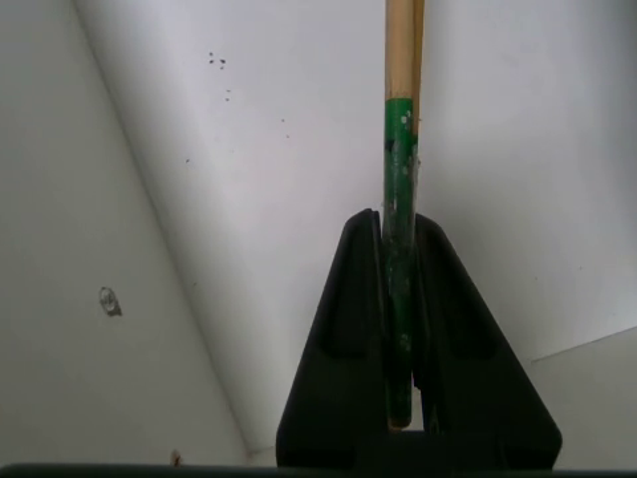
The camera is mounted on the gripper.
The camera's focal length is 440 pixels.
less depth (the surface at (616, 433) vs the surface at (199, 32)):
the surface at (616, 433)
the surface at (520, 303) camera distance:
8in
lens-to-surface at (374, 63) distance:
8in
